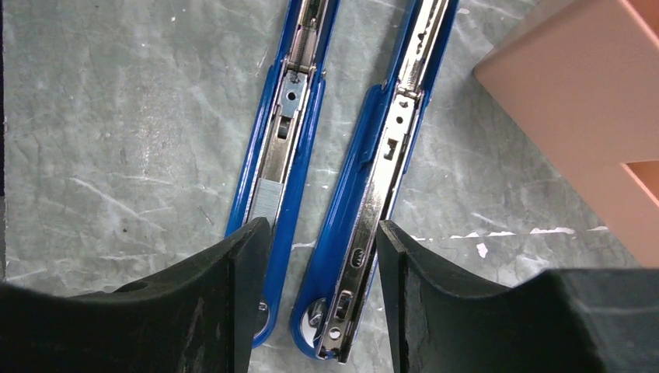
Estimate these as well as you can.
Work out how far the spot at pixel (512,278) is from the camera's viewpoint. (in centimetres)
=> 20.5 cm
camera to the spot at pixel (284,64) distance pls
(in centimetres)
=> 16.0 cm
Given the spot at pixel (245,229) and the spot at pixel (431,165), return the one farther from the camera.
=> The spot at pixel (431,165)
